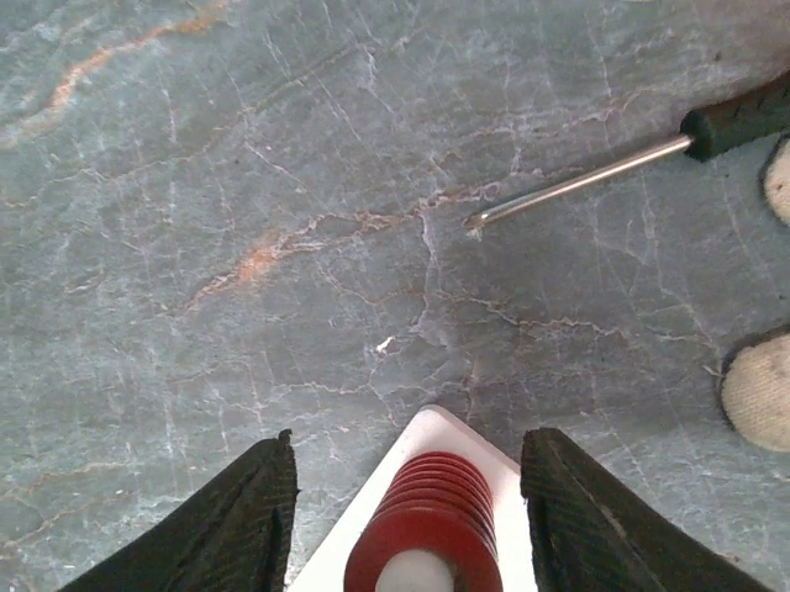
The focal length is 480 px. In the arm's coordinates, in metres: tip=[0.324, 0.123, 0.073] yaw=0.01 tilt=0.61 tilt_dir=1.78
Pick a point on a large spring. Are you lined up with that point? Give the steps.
Large spring: pixel (426, 532)
Where the gripper would land, going straight down: (422, 424)
Error right in the image ≈ 0.006 m
Error up in the image ≈ -0.012 m
Image right, in the arm's axes = (cos(yaw), sin(yaw)) = (cos(0.01), sin(0.01)) = (1.000, 0.010)
Image up, in the arm's axes = (-sin(yaw), cos(yaw)) = (-0.010, 1.000)
Move = error right × image right + error up × image up = 0.006 × (1.000, 0.010) + (-0.012) × (-0.010, 1.000) = (0.006, -0.012) m
Goal = tip + move = (0.324, 0.123) + (0.006, -0.012) = (0.330, 0.111) m
Distance to move = √(0.006² + (-0.012)²) = 0.013 m
Lined up (within 0.02 m)? 0.013 < 0.02, so yes
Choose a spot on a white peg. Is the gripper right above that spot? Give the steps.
White peg: pixel (417, 574)
Where the gripper would land, going straight down: (422, 424)
Error right in the image ≈ 0.005 m
Error up in the image ≈ -0.018 m
Image right, in the arm's axes = (cos(yaw), sin(yaw)) = (cos(0.01), sin(0.01)) = (1.000, 0.010)
Image up, in the arm's axes = (-sin(yaw), cos(yaw)) = (-0.010, 1.000)
Move = error right × image right + error up × image up = 0.005 × (1.000, 0.010) + (-0.018) × (-0.010, 1.000) = (0.005, -0.018) m
Goal = tip + move = (0.324, 0.123) + (0.005, -0.018) = (0.329, 0.105) m
Distance to move = √(0.005² + (-0.018)²) = 0.019 m
Lined up (within 0.02 m)? 0.019 < 0.02, so yes
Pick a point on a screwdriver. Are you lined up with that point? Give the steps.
Screwdriver: pixel (595, 175)
Where the gripper would land, going straight down: (422, 424)
Error right in the image ≈ 0.055 m
Error up in the image ≈ 0.075 m
Image right, in the arm's axes = (cos(yaw), sin(yaw)) = (cos(0.01), sin(0.01)) = (1.000, 0.010)
Image up, in the arm's axes = (-sin(yaw), cos(yaw)) = (-0.010, 1.000)
Move = error right × image right + error up × image up = 0.055 × (1.000, 0.010) + 0.075 × (-0.010, 1.000) = (0.054, 0.076) m
Goal = tip + move = (0.324, 0.123) + (0.054, 0.076) = (0.378, 0.199) m
Distance to move = √(0.054² + 0.076²) = 0.093 m
Lined up (within 0.02 m)? 0.093 ≥ 0.02, so no
